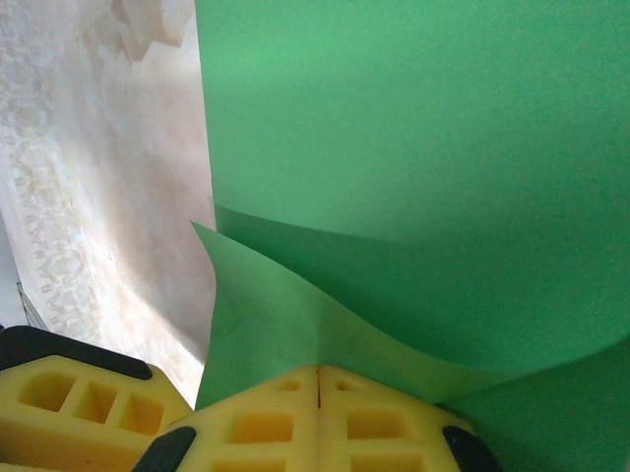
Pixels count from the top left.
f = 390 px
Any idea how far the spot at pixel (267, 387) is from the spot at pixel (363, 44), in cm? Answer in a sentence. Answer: The real-world distance between the spot at pixel (267, 387) and the spot at pixel (363, 44) is approximately 6.7 cm.
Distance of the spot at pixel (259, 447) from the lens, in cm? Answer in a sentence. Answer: The z-distance from the camera to the spot at pixel (259, 447) is 5.9 cm.
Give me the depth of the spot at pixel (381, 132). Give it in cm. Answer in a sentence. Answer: The camera is separated from the spot at pixel (381, 132) by 6.5 cm.
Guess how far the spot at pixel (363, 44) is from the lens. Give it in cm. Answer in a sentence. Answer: In camera coordinates, the spot at pixel (363, 44) has a depth of 6.4 cm.
